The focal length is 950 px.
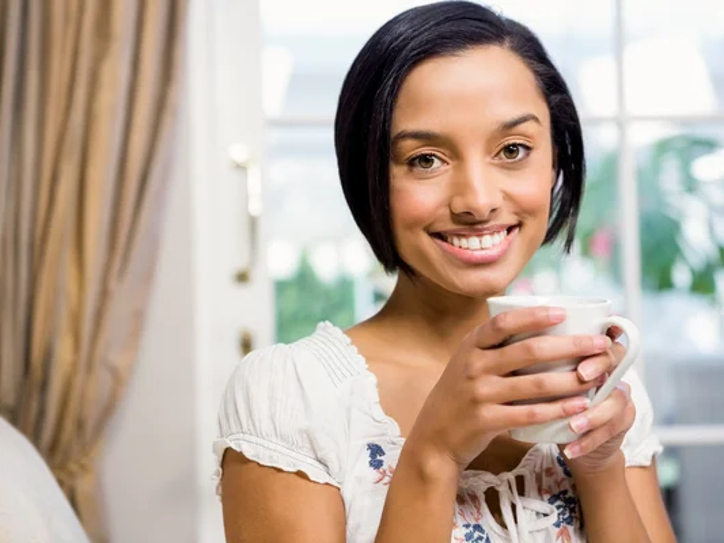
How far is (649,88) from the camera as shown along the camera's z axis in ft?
7.14

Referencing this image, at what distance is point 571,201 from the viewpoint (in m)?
1.14

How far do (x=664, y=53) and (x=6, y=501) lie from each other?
5.63 ft

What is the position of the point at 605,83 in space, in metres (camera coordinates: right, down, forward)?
(0.56, -0.43, 2.17)

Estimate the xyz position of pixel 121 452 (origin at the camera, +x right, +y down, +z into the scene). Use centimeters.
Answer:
(-51, 38, 201)

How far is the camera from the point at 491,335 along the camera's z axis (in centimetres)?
79

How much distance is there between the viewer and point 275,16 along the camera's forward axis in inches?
85.7

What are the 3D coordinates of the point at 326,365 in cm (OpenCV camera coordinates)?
(-4, 10, 104)

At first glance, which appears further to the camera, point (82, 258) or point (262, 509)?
point (82, 258)

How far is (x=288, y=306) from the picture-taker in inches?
85.9

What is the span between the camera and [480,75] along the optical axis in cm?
95

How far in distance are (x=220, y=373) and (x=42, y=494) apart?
2.44 ft

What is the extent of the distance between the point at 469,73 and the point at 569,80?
128 cm

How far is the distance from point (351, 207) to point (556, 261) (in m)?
1.20

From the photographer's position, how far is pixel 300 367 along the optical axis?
1023mm

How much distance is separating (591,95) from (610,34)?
0.49 feet

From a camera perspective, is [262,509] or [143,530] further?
[143,530]

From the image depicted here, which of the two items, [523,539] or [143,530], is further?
[143,530]

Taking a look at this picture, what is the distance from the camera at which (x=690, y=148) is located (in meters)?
2.20

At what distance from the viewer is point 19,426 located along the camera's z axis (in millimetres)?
1932

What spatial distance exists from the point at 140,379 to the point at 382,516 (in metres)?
1.22
